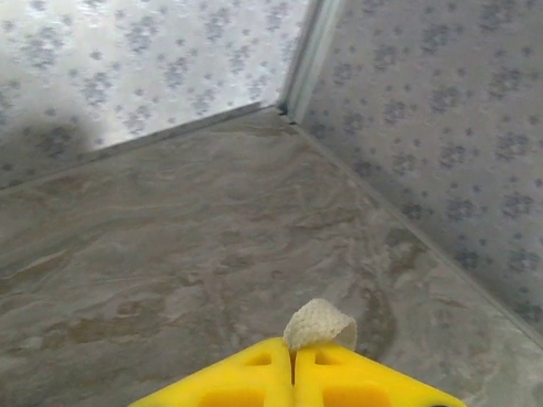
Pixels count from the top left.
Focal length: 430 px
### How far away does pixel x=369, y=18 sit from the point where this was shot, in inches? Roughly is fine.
Maybe 26 in.

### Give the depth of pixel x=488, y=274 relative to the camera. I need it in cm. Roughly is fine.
Its depth is about 67 cm.

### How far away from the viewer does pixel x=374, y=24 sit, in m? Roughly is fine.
Around 0.66 m.

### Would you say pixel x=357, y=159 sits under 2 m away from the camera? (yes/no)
yes

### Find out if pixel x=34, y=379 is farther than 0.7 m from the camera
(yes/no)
no

